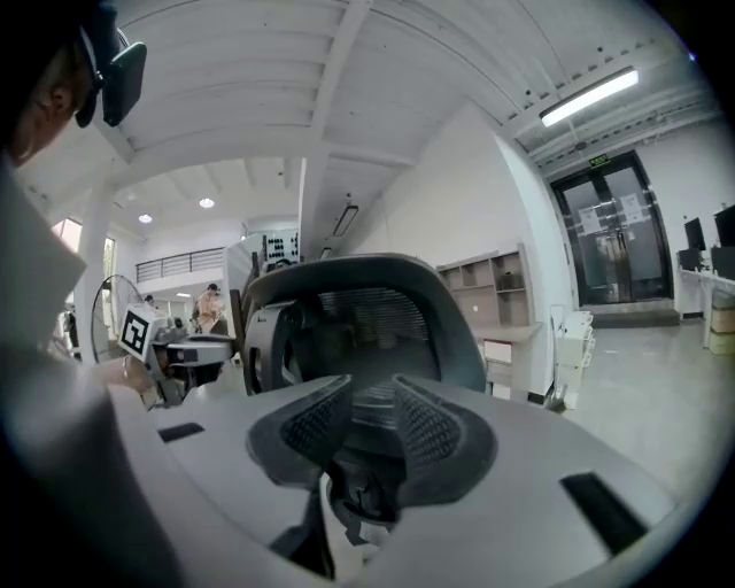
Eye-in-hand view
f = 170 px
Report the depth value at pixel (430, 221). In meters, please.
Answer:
1.879m
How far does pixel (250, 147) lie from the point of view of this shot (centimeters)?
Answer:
110.5cm
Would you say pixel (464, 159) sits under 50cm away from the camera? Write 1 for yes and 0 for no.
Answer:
0
